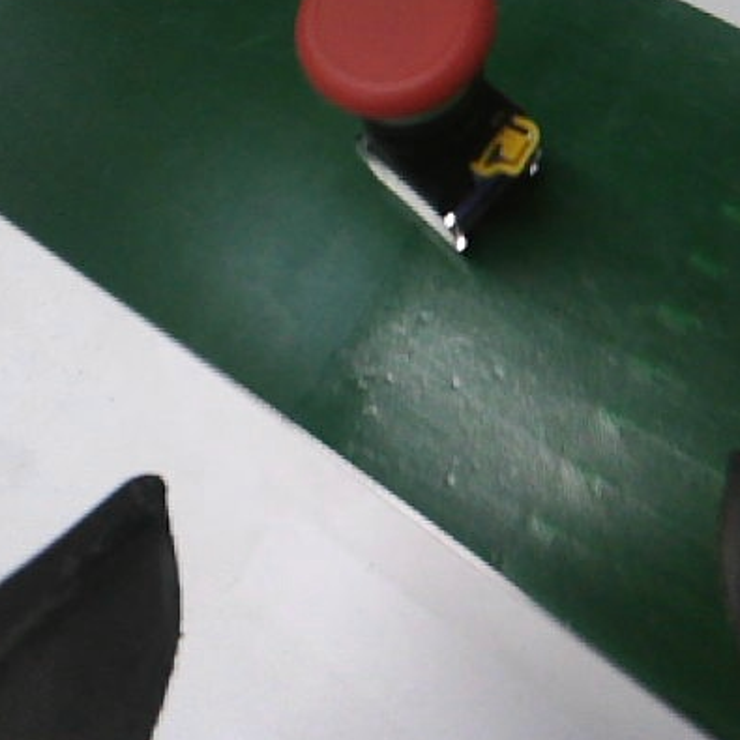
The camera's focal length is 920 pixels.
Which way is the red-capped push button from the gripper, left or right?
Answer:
Left
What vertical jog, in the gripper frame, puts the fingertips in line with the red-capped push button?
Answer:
5.8 cm up
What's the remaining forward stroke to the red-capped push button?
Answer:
7.2 cm
